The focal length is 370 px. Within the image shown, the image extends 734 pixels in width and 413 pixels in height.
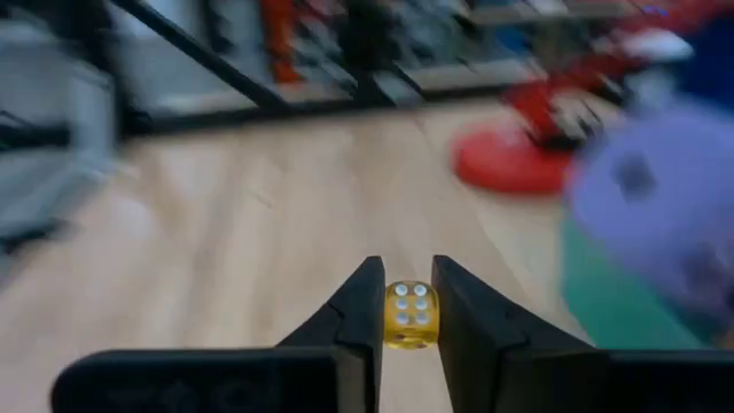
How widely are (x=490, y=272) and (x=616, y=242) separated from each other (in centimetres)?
10.7

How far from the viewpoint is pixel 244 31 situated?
7.004 ft

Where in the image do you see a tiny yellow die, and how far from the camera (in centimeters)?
(410, 314), 9.1 centimeters

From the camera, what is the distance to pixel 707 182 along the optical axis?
0.511ft

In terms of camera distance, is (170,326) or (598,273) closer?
(598,273)

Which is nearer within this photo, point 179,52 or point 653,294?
point 653,294

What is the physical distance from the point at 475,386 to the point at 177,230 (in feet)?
1.135

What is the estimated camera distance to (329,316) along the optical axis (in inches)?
2.70

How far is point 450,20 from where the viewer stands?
191.8 cm

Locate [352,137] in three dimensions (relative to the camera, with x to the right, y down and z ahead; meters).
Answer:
(-0.021, -0.097, 0.503)

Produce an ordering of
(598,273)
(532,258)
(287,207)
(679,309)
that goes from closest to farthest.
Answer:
(679,309), (598,273), (532,258), (287,207)

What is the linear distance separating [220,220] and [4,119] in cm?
48.0

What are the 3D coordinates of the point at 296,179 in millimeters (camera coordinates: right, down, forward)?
(-81, -33, 417)

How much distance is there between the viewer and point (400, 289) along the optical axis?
96 millimetres

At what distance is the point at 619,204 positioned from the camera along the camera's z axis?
0.185 meters

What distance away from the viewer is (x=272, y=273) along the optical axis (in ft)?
0.968

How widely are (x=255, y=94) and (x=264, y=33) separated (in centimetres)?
178.7

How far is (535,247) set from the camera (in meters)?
0.299
